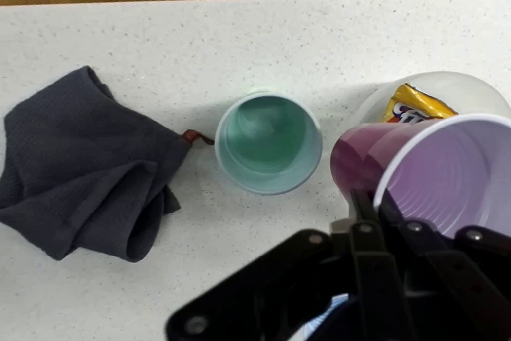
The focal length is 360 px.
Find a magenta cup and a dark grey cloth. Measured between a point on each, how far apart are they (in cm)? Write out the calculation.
Magenta cup: pixel (456, 166), depth ≈ 22.2 cm
Dark grey cloth: pixel (83, 195), depth ≈ 38.1 cm
Offset across the image ≈ 32.7 cm
Depth offset = 38.1 - 22.2 = 15.9 cm
Total distance = √(offset across the image² + depth offset²) = √(32.7² + 15.9²) = 36.4 cm
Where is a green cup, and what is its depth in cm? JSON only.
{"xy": [267, 146], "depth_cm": 40.4}
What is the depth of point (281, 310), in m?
0.106
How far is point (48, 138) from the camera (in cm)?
36.3
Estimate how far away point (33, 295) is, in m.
0.459
